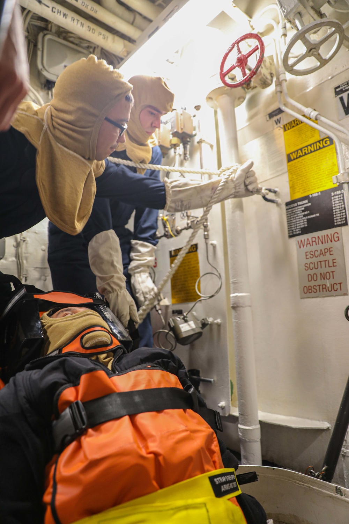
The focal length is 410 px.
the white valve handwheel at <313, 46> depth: 1317mm
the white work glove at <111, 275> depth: 1470mm
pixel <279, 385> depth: 1597mm
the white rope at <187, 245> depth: 1480mm
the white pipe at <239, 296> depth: 1568mm
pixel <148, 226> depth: 1888mm
